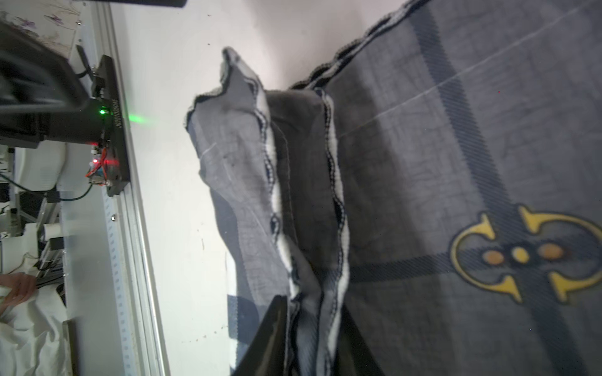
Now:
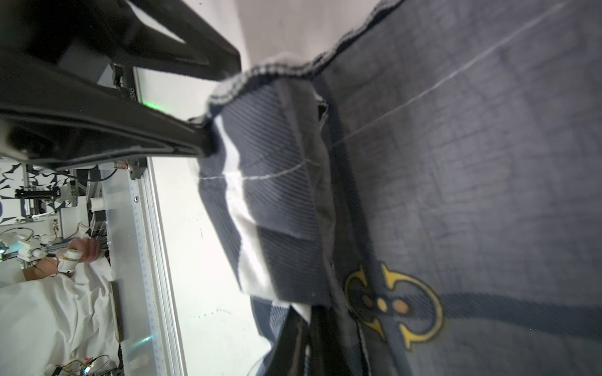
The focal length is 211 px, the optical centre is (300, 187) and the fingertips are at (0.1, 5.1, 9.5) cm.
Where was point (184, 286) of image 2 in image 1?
[176, 308]
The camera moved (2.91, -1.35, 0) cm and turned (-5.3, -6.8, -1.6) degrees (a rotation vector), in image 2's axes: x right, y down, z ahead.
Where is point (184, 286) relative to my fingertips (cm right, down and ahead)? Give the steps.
Same point in image 1: (176, 308)
Lens distortion: small
With the camera's turn undone = (176, 308) rotated by (5.3, 6.8, 1.6) degrees = (209, 274)
Shift in x = 209 − 184 = 25 px
Pixels from centre = 209 − 300 = -91 px
Depth = (focal length × move right − pixels from centre × move ahead) / shift = (211 × 2.91 − (-91) × 0) / 25 = (614.01 − 0) / 25 = 614.01 / 25 = 24.6 cm
Right of the camera ≈ -13.7 cm
Down from the camera ≈ 10.8 cm
From the fingertips = (right, down, depth) − fingertips = (-13.7, 10.8, 24.6) − (0.1, 5.1, 9.5) = (-13.8, 5.7, 15.1) cm
Would the fingertips close on that exact spot? no
